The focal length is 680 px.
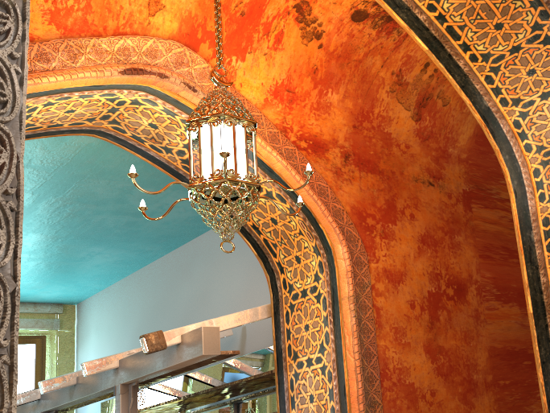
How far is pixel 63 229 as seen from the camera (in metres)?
9.52

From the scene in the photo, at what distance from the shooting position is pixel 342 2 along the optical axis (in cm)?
643

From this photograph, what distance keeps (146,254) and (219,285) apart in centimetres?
171

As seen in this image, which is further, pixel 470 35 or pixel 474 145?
pixel 474 145

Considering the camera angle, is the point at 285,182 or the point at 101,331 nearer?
the point at 285,182

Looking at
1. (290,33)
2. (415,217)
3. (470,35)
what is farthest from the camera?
(415,217)

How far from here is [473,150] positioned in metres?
8.13

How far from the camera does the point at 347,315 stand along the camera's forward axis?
636cm

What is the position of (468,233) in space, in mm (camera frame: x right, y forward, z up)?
(2196, 7776, -304)

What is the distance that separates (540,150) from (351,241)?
7.92 ft

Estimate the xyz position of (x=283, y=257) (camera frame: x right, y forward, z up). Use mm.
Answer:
(97, 7188, -511)

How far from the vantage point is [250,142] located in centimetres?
498

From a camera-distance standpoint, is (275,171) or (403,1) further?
(275,171)

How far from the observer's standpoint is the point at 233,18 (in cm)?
625

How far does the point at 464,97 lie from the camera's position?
4955 millimetres

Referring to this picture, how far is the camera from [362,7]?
21.4 feet

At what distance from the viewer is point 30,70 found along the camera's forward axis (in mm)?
5532

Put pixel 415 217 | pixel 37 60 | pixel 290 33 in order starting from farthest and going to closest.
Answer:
1. pixel 415 217
2. pixel 290 33
3. pixel 37 60

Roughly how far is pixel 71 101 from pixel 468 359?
14.5ft

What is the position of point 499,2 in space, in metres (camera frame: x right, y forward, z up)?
(1.40, 4.33, 1.33)

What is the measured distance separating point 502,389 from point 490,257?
1585 millimetres

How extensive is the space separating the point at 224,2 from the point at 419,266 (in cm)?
313

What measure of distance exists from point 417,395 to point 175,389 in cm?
431
